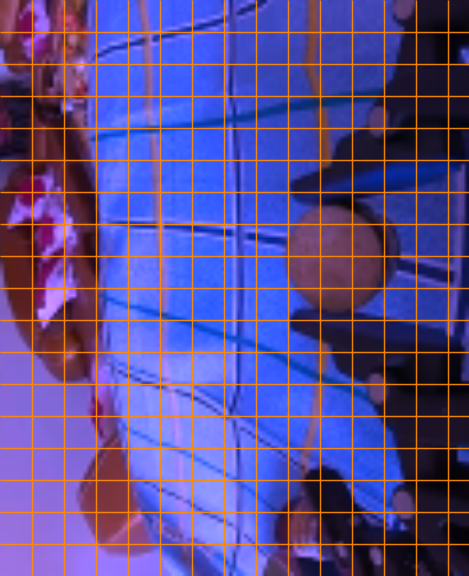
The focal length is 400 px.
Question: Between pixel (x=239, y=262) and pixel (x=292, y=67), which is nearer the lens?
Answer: pixel (x=292, y=67)

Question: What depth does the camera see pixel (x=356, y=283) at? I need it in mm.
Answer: 108 millimeters

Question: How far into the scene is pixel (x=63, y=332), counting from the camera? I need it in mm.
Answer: 2217 millimeters

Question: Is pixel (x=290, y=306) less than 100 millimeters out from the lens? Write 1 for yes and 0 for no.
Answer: 0

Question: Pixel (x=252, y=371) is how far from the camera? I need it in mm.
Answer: 286 millimeters

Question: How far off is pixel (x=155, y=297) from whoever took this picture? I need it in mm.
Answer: 335 millimeters

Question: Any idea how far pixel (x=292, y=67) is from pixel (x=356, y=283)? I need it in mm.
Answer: 144 millimeters

